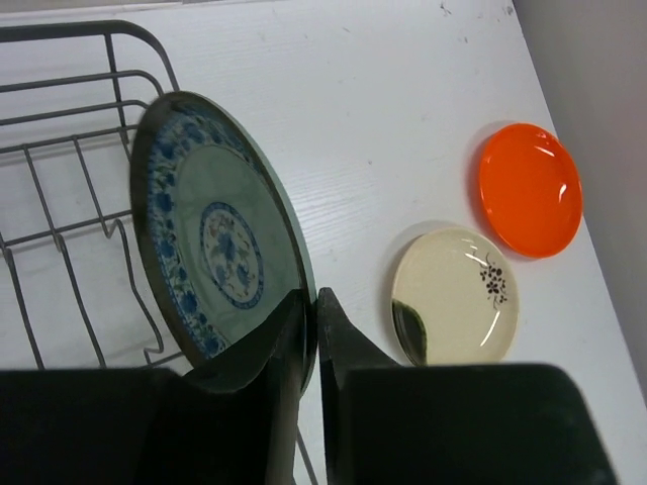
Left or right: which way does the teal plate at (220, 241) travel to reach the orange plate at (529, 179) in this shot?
right

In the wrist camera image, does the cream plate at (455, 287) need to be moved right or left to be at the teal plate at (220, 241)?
left

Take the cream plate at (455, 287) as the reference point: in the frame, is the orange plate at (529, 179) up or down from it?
up

